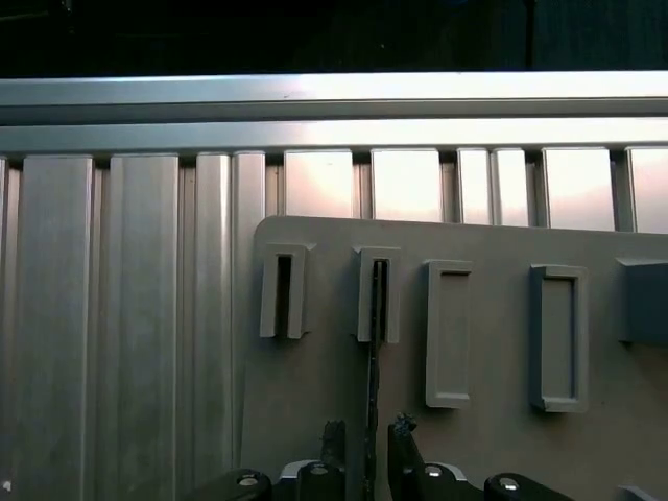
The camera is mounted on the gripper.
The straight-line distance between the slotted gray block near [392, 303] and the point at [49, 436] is 158 mm.
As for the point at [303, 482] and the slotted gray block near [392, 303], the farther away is the slotted gray block near [392, 303].
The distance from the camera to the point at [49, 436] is 176 mm.
